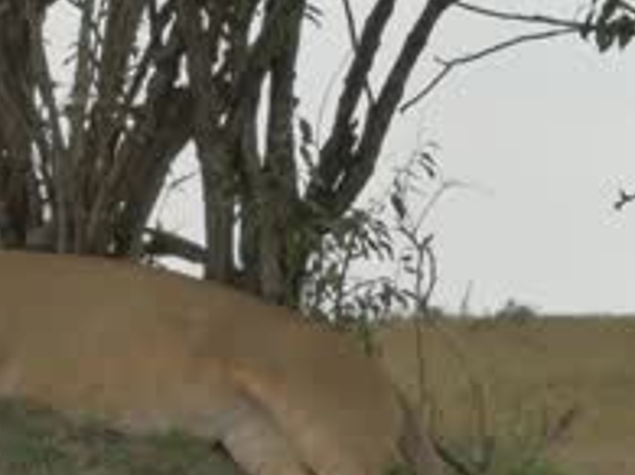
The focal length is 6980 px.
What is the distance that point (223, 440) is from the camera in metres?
20.2

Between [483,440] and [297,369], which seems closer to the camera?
[297,369]

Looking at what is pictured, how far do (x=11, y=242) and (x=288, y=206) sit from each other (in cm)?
166

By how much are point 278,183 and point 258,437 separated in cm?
344

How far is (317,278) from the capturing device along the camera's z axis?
77.2 ft

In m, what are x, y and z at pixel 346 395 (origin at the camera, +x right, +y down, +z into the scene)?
(0.08, 0.45, 19.82)

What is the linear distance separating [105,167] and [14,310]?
406cm

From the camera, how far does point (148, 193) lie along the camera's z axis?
24116 mm

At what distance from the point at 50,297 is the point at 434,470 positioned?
4.09ft

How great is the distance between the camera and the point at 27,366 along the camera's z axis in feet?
66.1

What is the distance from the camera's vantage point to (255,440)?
20.0 meters

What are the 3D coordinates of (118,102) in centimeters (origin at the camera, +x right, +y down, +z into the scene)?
(-68, -46, 2405)

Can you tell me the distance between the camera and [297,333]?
19.9 meters

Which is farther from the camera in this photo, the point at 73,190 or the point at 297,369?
the point at 73,190

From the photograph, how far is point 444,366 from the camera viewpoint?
24.6 meters

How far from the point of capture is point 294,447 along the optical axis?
64.9 ft

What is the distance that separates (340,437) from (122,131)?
460 cm

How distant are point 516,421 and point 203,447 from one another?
5.70m

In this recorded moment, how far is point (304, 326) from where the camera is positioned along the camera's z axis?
65.6 ft

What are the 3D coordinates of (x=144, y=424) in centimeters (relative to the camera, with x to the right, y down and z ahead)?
(-50, 54, 2013)
